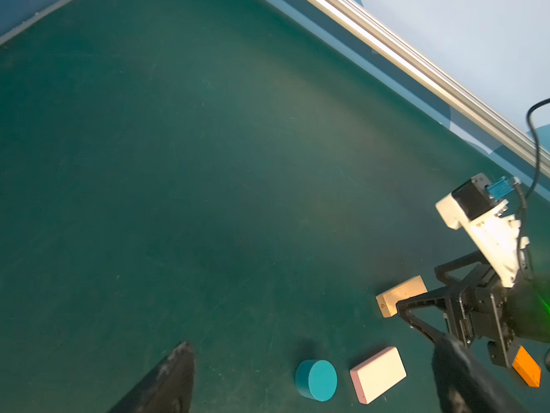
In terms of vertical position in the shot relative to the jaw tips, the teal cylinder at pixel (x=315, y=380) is further down.
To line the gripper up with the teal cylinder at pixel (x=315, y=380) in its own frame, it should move 0.002 meters right and 0.170 meters down.
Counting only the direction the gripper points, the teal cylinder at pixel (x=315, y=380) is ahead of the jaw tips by 0.088 meters.
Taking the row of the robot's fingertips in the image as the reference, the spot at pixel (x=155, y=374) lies below it.
